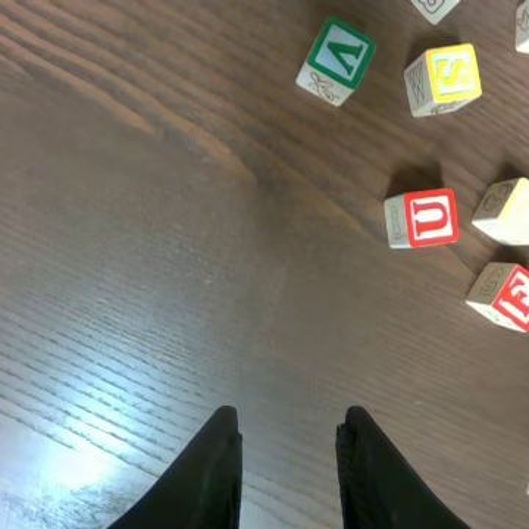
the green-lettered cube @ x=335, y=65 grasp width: 3.0 centimetres
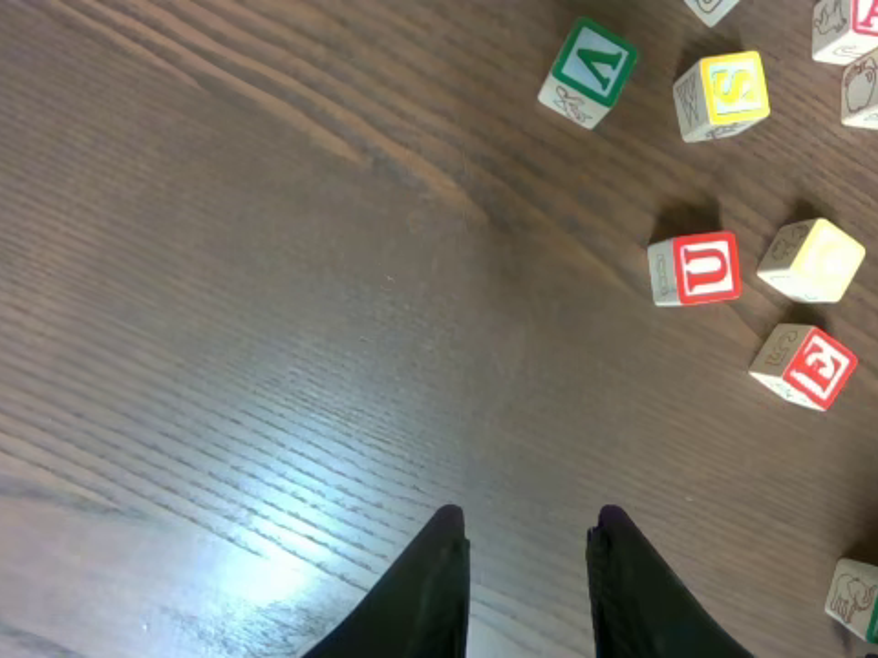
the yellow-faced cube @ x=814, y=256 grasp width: 3.9 centimetres
